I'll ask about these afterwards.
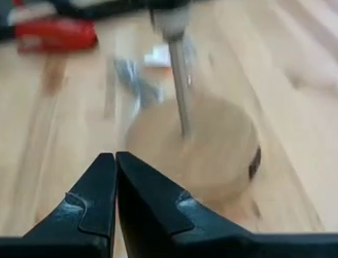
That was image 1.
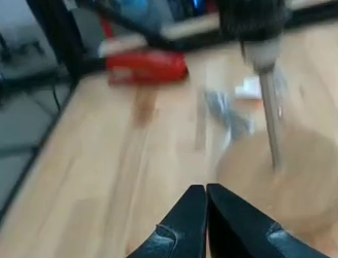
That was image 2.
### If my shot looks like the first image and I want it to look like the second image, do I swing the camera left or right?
left

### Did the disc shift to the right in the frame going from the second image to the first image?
no

